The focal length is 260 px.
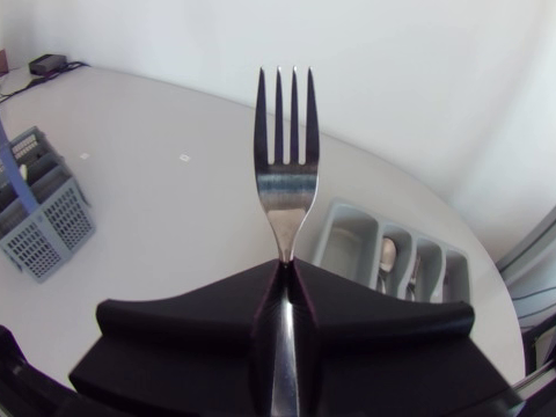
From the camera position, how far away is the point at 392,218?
0.498 meters

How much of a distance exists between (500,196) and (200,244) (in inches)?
31.28

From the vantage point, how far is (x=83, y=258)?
0.315m

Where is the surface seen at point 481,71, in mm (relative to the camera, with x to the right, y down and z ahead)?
(452, -302, 396)

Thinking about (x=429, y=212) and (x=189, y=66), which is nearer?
(x=429, y=212)

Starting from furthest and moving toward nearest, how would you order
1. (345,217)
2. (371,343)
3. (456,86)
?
(456,86) > (345,217) > (371,343)

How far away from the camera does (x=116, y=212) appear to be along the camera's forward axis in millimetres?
382

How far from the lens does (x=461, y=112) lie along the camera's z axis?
0.484 meters

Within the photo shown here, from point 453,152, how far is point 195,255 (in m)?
0.638

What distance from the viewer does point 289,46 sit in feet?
1.763

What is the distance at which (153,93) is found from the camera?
2.122 ft

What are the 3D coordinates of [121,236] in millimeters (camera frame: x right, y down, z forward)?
(-245, 47, 358)

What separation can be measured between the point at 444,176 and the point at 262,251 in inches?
21.48

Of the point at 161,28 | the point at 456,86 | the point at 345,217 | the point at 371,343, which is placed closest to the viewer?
the point at 371,343

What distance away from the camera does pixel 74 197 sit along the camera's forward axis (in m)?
0.279

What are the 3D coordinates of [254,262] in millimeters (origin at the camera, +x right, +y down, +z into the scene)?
(-35, 79, 381)

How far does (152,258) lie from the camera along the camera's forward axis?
0.348 meters

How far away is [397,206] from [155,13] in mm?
840

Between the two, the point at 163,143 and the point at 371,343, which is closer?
the point at 371,343

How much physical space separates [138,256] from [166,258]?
0.044 metres

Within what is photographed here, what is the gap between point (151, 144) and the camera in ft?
1.661

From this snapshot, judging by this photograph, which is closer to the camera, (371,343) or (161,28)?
(371,343)

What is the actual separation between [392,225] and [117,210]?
45.7 cm
